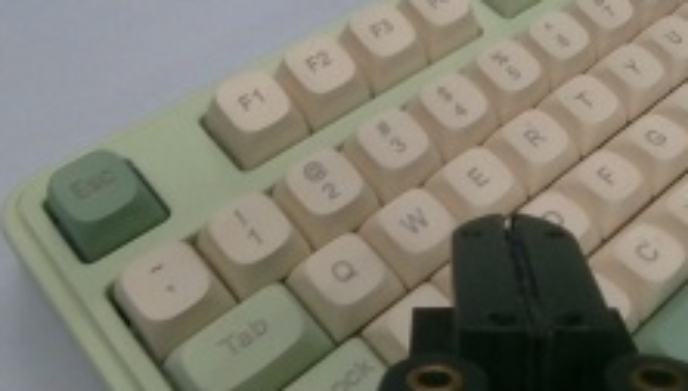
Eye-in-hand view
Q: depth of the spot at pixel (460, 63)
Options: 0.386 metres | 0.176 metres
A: 0.176 metres
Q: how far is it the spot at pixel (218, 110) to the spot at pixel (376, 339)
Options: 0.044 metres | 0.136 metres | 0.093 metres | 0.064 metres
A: 0.064 metres
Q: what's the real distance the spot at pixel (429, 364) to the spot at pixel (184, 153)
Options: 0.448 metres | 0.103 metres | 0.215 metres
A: 0.103 metres
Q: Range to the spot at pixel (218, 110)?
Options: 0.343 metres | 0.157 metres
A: 0.157 metres
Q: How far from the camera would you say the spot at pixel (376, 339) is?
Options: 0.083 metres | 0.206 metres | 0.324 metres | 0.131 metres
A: 0.131 metres
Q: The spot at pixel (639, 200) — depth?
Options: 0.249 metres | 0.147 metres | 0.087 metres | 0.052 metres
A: 0.147 metres
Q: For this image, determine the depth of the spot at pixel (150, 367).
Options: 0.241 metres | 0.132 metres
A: 0.132 metres
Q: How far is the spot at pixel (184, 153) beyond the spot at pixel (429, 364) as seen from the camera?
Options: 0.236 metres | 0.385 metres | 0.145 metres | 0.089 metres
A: 0.089 metres
